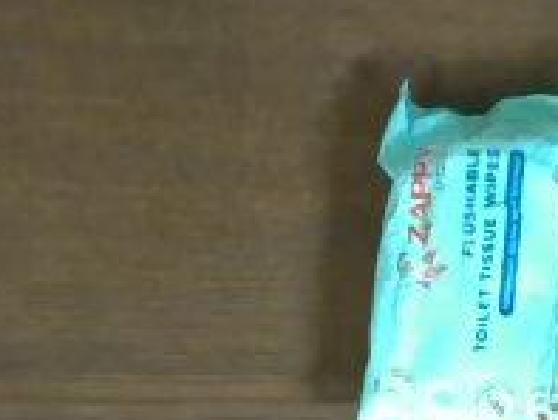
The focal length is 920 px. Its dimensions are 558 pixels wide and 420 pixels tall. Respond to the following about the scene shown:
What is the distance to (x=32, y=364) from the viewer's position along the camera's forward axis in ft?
1.043

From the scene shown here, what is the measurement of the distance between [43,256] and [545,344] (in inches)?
6.65

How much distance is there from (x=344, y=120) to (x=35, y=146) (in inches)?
4.19

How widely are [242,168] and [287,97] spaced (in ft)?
0.095

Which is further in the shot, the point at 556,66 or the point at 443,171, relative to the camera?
the point at 556,66

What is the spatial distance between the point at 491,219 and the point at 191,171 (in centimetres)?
10.4

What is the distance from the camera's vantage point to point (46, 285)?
12.54 inches

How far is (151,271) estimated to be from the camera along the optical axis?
31.8 centimetres

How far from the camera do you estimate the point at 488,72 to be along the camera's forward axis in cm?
31.7

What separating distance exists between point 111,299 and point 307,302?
67mm

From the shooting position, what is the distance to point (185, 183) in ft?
1.045

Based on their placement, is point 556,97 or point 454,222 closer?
point 454,222

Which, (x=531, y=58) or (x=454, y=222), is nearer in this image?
(x=454, y=222)

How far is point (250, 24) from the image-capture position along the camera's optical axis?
1.048 ft

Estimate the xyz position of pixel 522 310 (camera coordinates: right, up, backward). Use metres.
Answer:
(0.074, -0.031, -0.275)

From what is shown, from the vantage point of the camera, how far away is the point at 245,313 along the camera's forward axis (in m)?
0.317

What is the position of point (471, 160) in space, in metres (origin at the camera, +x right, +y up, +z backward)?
(0.059, 0.015, -0.281)

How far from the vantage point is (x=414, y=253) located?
0.931 feet

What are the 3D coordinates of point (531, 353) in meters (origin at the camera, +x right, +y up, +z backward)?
(0.076, -0.043, -0.274)

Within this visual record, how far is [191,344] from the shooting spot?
0.317 m

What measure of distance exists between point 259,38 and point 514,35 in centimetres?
8.8
